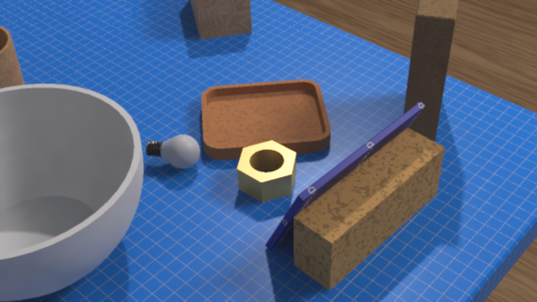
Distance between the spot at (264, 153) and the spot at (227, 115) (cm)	7
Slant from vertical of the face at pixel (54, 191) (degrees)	47
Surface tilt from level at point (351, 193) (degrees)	0
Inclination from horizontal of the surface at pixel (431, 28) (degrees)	90
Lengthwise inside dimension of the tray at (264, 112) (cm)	9
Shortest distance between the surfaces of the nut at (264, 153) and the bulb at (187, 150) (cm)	3
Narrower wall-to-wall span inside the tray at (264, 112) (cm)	7
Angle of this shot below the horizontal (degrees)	41
